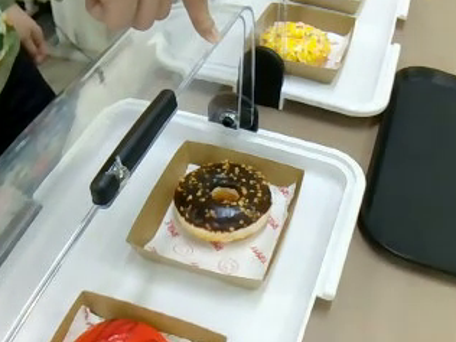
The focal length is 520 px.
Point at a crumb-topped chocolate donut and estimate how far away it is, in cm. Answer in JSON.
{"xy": [221, 202], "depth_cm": 48.7}
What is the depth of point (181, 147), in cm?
53.2
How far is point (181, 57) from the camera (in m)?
0.383
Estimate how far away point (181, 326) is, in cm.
41.3
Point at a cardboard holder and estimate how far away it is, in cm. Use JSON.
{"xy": [192, 153], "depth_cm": 54.4}
